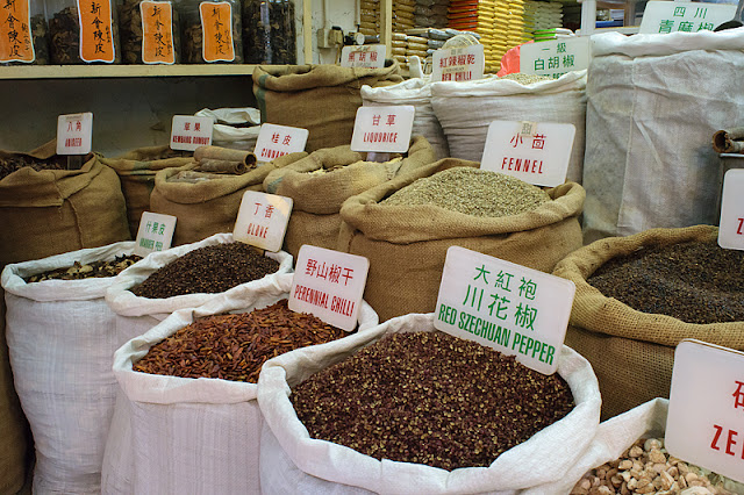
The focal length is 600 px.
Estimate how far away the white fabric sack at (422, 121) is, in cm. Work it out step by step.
Opposite edges: (360, 87), (449, 151)
Actual size ≈ 32.8 cm
Size in the image = √((449 − 360)² + (151 − 87)²) = 110 px
Depth = focal length × actual size ÷ size in the image = 600 × 32.8 ÷ 110 = 178.9 cm
